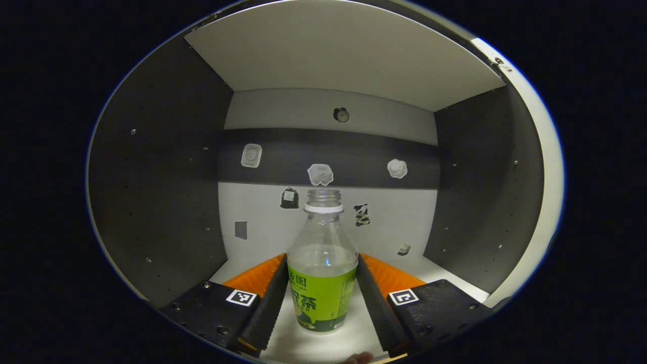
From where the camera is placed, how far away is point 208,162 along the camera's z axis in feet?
0.735

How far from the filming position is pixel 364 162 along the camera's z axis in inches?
11.16

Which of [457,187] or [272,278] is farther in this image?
[457,187]

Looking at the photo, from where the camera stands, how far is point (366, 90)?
0.266 metres

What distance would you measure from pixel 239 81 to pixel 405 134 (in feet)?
1.175

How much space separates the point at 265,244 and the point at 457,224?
0.394 metres

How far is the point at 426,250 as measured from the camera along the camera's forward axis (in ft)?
1.050

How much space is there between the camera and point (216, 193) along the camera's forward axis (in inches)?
10.12

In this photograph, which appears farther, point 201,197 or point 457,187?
point 457,187

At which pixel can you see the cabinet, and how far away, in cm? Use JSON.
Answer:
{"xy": [334, 65], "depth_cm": 19.5}

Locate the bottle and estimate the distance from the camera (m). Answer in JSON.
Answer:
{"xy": [322, 267], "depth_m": 0.105}

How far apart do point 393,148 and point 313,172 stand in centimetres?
16.5

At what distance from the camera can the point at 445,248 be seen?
255 mm

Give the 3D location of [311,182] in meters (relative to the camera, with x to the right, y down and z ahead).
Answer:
(-0.019, -0.004, 0.276)

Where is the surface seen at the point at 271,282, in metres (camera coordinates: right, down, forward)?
(-0.035, 0.078, 0.089)

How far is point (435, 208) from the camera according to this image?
31.5 cm

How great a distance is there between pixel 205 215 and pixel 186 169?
0.101 meters

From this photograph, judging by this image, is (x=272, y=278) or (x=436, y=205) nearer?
(x=272, y=278)

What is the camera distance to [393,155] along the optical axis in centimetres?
28.9
